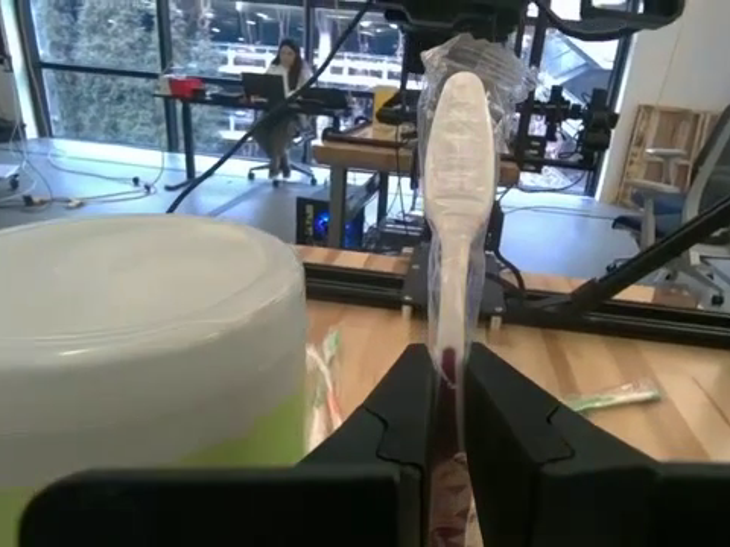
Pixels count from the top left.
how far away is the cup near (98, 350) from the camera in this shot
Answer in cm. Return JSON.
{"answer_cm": 10.4}
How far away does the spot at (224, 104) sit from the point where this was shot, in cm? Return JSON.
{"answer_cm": 414.2}
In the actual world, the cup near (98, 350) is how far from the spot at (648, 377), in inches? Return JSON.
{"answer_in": 20.8}
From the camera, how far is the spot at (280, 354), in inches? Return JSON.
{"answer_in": 5.2}
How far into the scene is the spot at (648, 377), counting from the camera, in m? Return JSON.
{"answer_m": 0.489}
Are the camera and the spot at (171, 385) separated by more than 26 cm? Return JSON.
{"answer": false}
